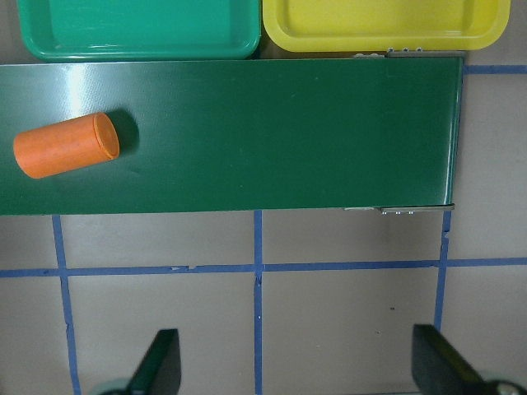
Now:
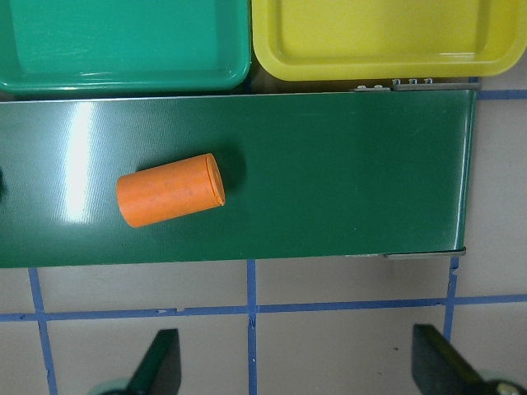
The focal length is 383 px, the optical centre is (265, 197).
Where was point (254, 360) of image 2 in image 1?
[260, 317]
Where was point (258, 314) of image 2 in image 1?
[264, 273]
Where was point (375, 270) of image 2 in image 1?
[373, 232]
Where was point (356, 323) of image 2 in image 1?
[355, 283]
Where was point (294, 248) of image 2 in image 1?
[298, 201]
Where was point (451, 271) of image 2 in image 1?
[443, 233]
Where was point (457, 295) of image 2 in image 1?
[449, 257]
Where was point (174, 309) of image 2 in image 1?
[187, 267]
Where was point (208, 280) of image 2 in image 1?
[218, 239]
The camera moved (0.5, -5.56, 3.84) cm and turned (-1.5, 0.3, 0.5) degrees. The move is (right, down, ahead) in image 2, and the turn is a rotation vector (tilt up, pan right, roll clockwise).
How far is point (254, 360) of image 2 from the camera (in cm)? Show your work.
Same point in image 1: (260, 317)
Lens distortion: small
Corrected for the turn = (260, 317) rotated by (1.5, -0.3, -0.5) degrees = (259, 306)
Disparity in y = 306 - 360 = -54 px
Pixels from centre = 306 - 197 = 109 px
Depth = (focal length * move down - pixels from centre * move ahead) / disparity = (383 * (-5.56) - 109 * 3.84) / (-54) = (-2129.48 - 418.56) / (-54) = -2548.04 / (-54) = 47.2 cm
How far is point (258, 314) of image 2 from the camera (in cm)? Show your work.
Same point in image 1: (264, 273)
Lens distortion: small
Corrected for the turn = (264, 273) rotated by (1.5, -0.3, -0.5) degrees = (263, 263)
Disparity in y = 263 - 314 = -51 px
Pixels from centre = 263 - 197 = 66 px
Depth = (focal length * move down - pixels from centre * move ahead) / disparity = (383 * (-5.56) - 66 * 3.84) / (-51) = (-2129.48 - 253.44) / (-51) = -2382.92 / (-51) = 46.7 cm
